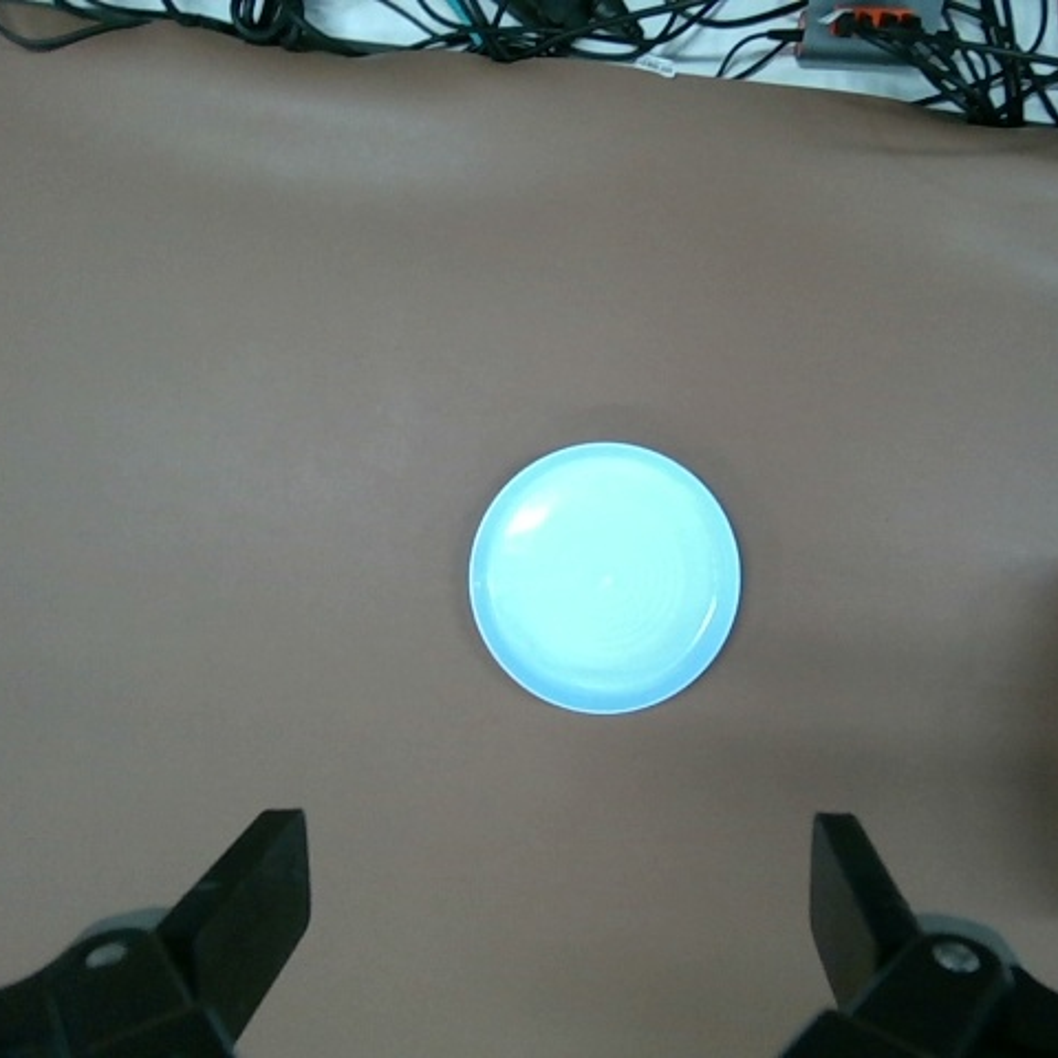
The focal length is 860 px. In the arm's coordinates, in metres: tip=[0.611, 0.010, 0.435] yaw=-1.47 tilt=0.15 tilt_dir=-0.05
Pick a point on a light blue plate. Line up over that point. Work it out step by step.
Light blue plate: at (602, 563)
Going straight down, the gripper lands at: (587, 663)
Offset right in the image ≈ 0.012 m
Offset up in the image ≈ 0.070 m
Image right, in the arm's axes = (cos(yaw), sin(yaw)) = (cos(-1.47), sin(-1.47)) = (0.101, -0.995)
Image up, in the arm's axes = (-sin(yaw), cos(yaw)) = (0.995, 0.101)
Move = offset right · image right + offset up · image up = 0.012 · (0.101, -0.995) + 0.070 · (0.995, 0.101) = (0.071, -0.005) m
Goal = tip + move = (0.611, 0.010) + (0.071, -0.005) = (0.682, 0.005) m
Length of the move = √(0.071² + (-0.005)²) = 0.071 m
Lined up before moving (within 0.02 m)? 0.071 ≥ 0.02, so no
